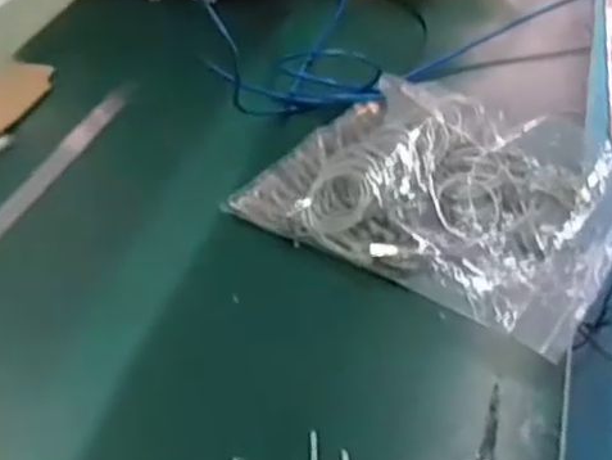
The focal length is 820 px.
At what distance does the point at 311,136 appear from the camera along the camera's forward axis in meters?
1.124

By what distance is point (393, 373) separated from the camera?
2.817 feet

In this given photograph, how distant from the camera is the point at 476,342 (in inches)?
33.39

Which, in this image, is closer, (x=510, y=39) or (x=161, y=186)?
(x=161, y=186)

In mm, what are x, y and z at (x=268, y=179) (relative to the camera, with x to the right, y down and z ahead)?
(-47, -66, 1069)

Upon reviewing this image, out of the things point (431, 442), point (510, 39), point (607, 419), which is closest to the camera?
point (431, 442)

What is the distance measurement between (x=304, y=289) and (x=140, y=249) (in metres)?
0.240

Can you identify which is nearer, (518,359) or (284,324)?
(518,359)

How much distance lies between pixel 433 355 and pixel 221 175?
1.229ft

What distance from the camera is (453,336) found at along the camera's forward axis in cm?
86.2

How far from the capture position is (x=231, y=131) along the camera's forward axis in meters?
1.070

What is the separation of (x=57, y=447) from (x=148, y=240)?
10.19 inches

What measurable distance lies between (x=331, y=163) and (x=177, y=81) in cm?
22.2

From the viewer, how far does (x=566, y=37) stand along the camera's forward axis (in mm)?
1333

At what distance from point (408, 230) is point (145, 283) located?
1.126ft

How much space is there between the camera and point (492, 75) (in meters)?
1.354

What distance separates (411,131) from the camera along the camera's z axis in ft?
3.353

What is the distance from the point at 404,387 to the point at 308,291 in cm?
17.1

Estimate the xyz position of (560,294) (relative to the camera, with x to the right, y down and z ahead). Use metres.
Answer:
(0.273, 0.070, 0.874)

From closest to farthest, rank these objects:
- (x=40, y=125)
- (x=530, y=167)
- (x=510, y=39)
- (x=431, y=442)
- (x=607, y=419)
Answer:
(x=431, y=442) < (x=530, y=167) < (x=40, y=125) < (x=510, y=39) < (x=607, y=419)

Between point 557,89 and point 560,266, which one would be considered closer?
point 560,266

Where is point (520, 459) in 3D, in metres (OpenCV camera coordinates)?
(0.196, 0.208, 0.758)

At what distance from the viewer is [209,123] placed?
1056 mm
